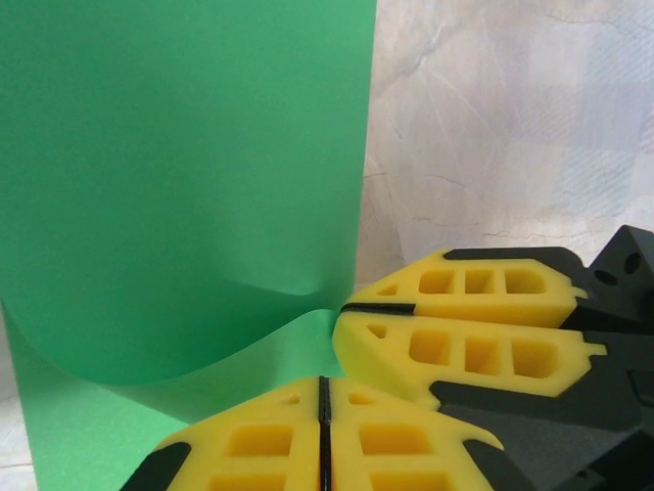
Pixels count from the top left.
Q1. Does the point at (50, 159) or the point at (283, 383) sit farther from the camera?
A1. the point at (283, 383)

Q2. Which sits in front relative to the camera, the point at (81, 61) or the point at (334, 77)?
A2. the point at (81, 61)

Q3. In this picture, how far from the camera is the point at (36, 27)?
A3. about 7.1 centimetres

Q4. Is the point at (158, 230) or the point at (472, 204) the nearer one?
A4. the point at (158, 230)

